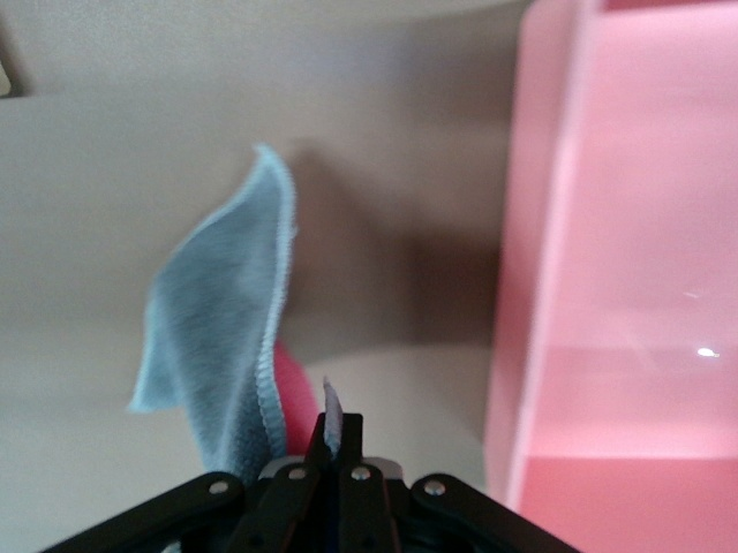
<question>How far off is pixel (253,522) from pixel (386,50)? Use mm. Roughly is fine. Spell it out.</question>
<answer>One hundred ninety-eight millimetres.</answer>
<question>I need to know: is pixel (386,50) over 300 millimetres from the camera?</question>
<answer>No.</answer>
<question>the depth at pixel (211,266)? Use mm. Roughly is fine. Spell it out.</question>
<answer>Two hundred fifty-one millimetres.</answer>
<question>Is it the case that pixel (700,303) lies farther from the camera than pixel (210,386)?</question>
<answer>Yes.</answer>
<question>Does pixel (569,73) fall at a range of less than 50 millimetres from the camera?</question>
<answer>No.</answer>
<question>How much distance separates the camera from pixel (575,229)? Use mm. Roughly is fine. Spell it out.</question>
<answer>Two hundred forty-seven millimetres.</answer>
